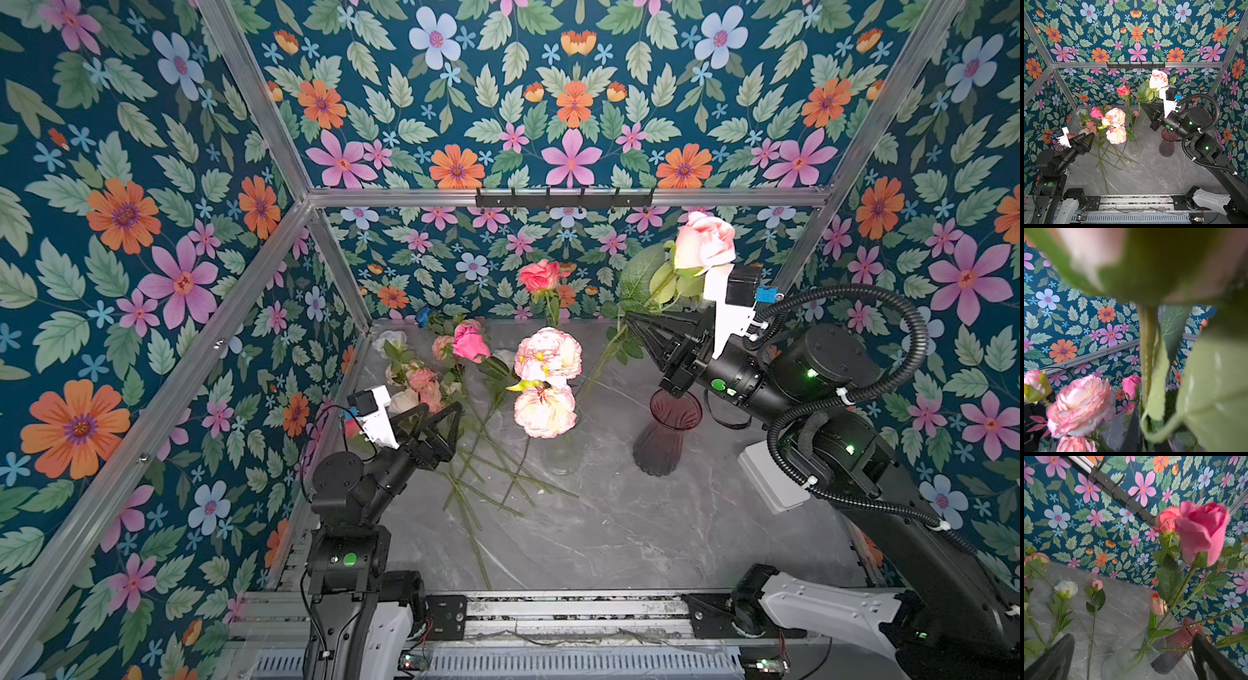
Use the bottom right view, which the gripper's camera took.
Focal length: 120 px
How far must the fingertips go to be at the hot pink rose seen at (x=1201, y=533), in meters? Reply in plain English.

Straight-line range from the fingertips to the hot pink rose seen at (x=1201, y=533): 0.098 m.

